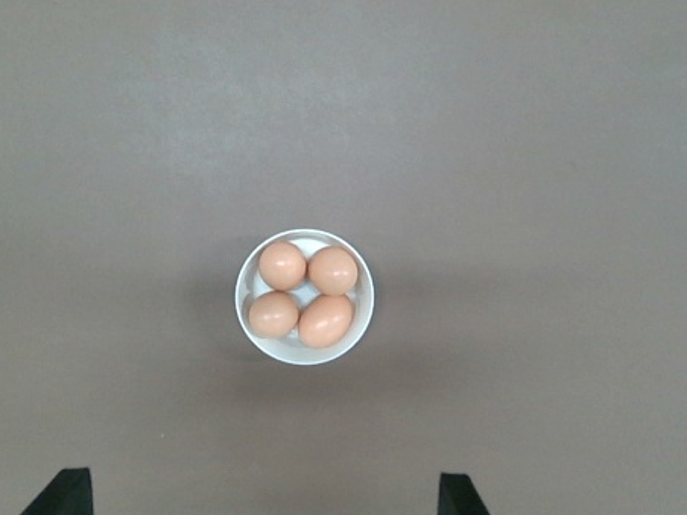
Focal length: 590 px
Operator: Which of the top egg located at (280, 262) or the bowl located at (286, 348) would leave more free room in a box after being packed?
1: the top egg 2: the bowl
Robot: 1
Operator: If both were equally far from the lens, would the top egg located at (280, 262) block less of the view behind it than the bowl located at (286, 348)?
1: yes 2: no
Robot: 1
